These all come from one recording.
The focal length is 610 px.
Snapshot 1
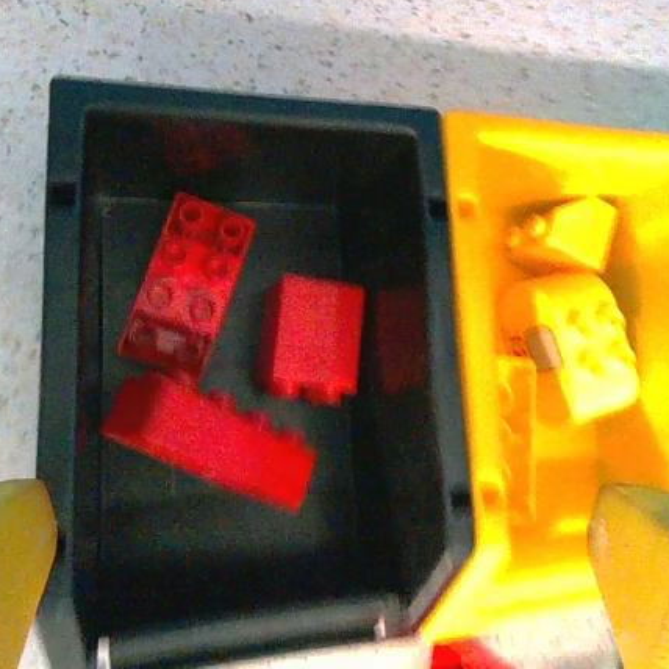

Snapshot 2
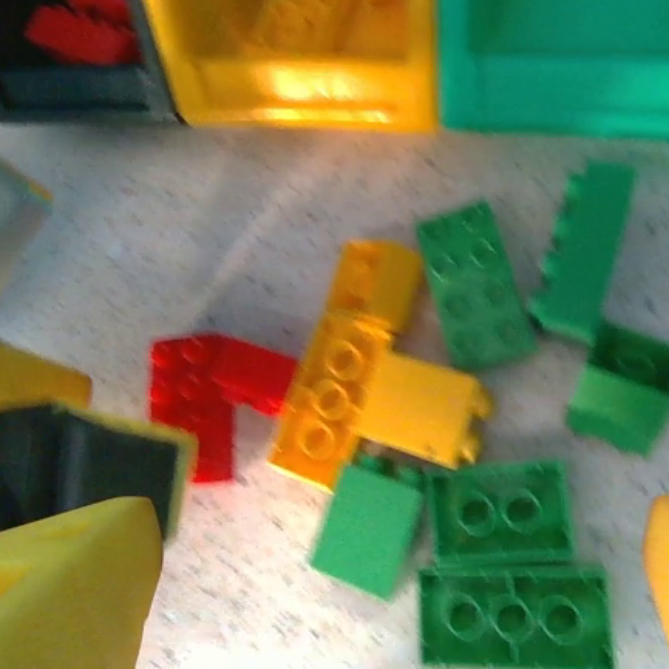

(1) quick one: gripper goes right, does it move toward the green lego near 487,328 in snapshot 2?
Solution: yes
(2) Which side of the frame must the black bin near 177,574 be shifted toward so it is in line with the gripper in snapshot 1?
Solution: right
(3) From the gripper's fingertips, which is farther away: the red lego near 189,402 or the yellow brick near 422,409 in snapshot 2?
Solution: the red lego
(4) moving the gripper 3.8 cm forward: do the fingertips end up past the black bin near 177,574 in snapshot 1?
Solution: no
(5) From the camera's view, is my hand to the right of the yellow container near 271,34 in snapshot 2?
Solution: yes
